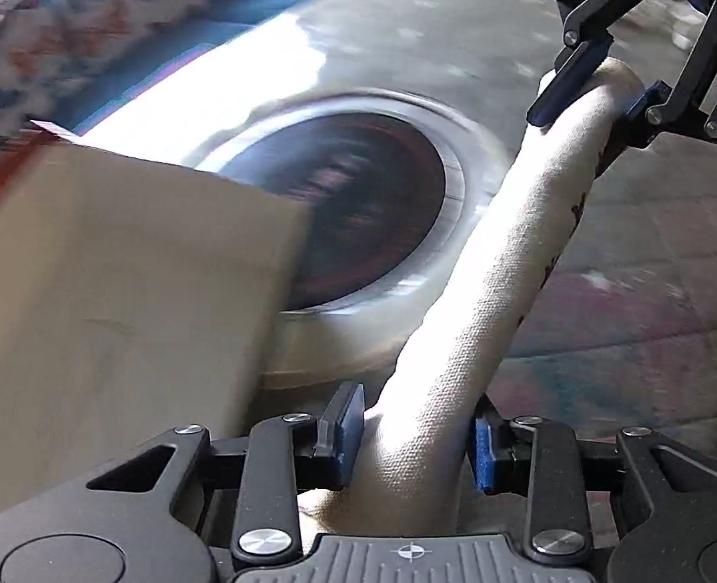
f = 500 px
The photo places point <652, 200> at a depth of three hundred seventeen millimetres.
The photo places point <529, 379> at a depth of two hundred sixty-one millimetres.
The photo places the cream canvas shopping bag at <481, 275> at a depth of one hundred fifty-two millimetres.
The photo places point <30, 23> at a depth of one thousand three hundred one millimetres.
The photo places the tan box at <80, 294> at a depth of three hundred one millimetres.
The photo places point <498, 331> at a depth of one hundred forty-two millimetres.
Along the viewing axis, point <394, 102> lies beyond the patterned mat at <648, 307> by one hundred eighty-one millimetres.
